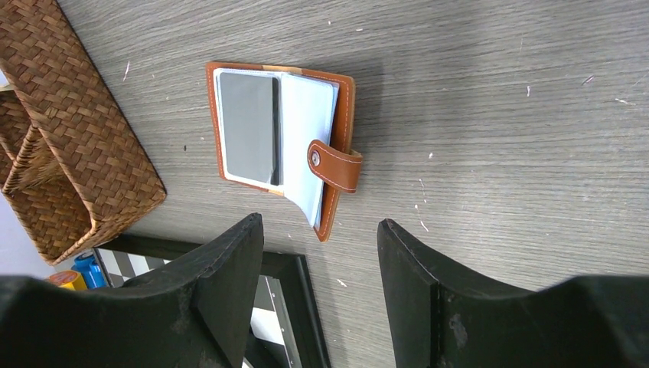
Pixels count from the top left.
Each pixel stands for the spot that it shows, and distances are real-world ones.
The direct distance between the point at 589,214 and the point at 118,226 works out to 41.7 cm.
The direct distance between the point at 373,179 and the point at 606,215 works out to 13.4 cm.
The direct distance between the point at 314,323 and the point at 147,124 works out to 26.4 cm.
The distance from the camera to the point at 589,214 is 18.0 cm.
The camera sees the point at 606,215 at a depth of 17.7 cm.
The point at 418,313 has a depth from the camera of 8.4 cm.
